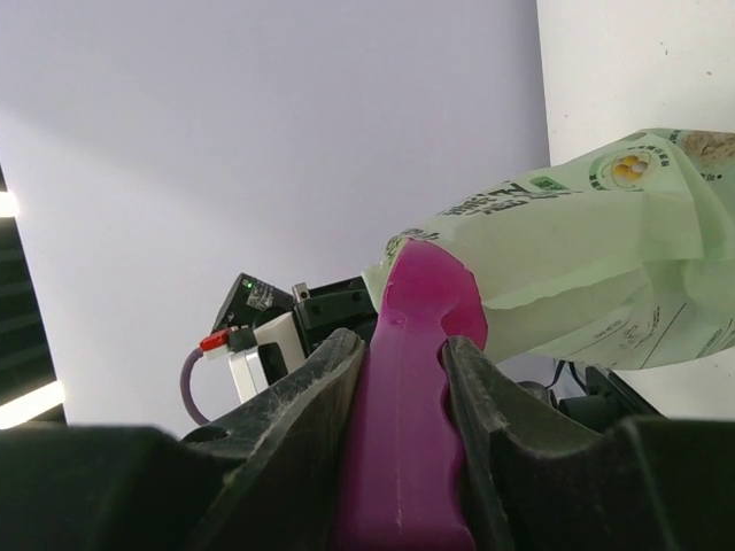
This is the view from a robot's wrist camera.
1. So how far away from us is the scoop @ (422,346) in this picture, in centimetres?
roughly 12.5 centimetres
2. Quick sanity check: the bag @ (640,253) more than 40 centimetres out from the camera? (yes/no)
no
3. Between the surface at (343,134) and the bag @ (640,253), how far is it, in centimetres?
roughly 67.8 centimetres
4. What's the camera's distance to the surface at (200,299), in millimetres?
roughly 903 millimetres
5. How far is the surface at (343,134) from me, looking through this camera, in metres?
roughly 0.835 metres
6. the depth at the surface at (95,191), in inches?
roughly 35.3 inches
